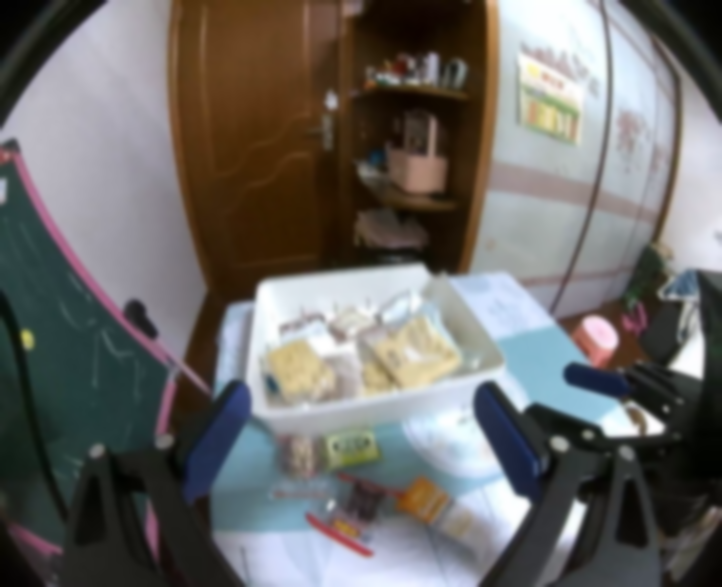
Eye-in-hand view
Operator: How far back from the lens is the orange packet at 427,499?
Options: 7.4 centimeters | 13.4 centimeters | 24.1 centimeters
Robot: 24.1 centimeters
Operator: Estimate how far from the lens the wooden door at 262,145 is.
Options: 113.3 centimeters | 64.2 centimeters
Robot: 113.3 centimeters
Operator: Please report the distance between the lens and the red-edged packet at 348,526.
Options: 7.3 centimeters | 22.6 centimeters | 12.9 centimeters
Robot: 22.6 centimeters
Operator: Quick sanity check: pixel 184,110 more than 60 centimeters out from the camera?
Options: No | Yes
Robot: Yes
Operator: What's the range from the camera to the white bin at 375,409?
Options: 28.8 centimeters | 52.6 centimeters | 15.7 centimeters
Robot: 28.8 centimeters
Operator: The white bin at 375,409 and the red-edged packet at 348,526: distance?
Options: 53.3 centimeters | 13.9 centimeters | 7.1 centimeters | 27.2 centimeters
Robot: 13.9 centimeters
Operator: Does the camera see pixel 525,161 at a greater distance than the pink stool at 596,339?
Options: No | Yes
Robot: No
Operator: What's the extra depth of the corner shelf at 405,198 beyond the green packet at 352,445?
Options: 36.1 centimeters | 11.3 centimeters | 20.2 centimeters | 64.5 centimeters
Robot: 64.5 centimeters
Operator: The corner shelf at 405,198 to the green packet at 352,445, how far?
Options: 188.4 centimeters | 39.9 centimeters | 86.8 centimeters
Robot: 86.8 centimeters
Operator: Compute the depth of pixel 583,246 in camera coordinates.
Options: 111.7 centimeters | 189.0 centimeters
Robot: 111.7 centimeters
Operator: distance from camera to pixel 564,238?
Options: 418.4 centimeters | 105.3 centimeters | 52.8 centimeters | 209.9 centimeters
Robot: 105.3 centimeters
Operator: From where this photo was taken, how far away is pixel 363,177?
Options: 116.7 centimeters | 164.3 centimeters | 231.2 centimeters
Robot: 116.7 centimeters
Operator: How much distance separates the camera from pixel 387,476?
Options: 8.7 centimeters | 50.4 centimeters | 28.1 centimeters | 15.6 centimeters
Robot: 28.1 centimeters
